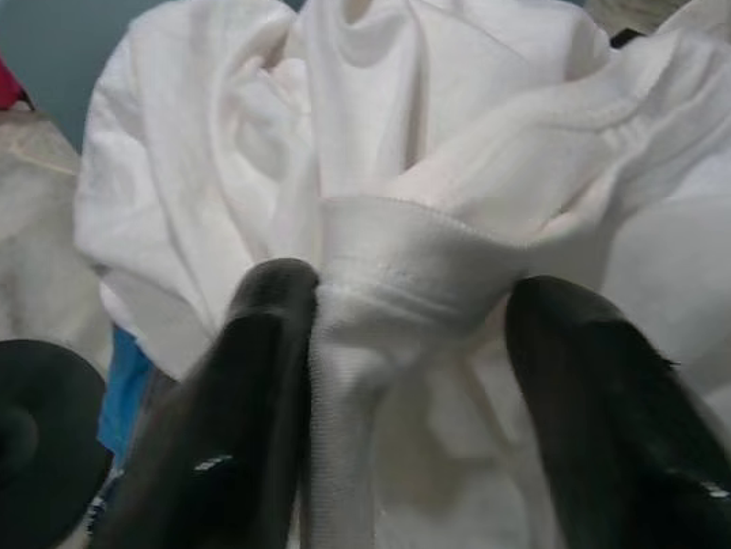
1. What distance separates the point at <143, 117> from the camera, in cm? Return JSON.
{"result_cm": 16.9}
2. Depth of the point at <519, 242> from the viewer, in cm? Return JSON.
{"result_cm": 9.1}
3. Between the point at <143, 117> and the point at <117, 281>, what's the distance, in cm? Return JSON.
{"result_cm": 5.1}
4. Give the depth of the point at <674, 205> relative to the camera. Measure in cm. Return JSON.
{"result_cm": 12.5}
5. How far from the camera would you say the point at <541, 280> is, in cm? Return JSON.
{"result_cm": 8.8}
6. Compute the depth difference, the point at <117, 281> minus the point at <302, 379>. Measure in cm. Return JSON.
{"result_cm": 8.6}
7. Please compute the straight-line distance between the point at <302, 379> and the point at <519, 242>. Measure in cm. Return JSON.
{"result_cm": 4.2}
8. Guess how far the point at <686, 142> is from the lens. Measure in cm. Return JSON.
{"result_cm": 12.8}
